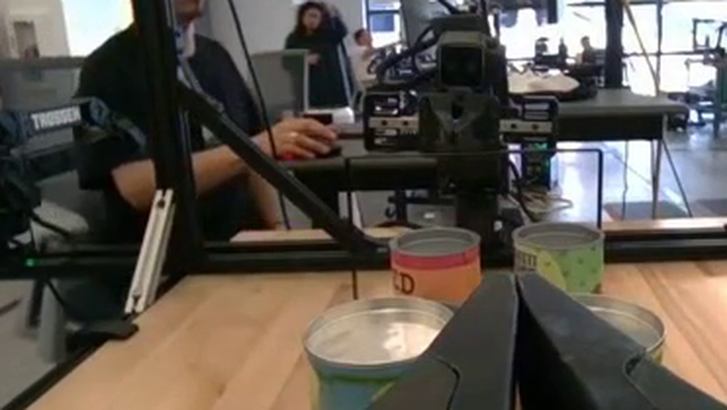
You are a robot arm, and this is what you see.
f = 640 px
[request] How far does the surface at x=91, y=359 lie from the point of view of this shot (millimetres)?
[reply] I'd say 622 millimetres.
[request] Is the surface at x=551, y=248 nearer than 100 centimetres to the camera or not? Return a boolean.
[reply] True
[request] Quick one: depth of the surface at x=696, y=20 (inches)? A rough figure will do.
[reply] Around 184 inches.
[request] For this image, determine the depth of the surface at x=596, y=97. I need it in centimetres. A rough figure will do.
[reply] Somewhere near 128 centimetres.
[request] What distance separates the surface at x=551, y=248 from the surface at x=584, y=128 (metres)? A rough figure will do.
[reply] Looks like 0.76 metres.
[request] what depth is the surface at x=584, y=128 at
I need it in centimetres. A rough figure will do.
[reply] That's 110 centimetres.
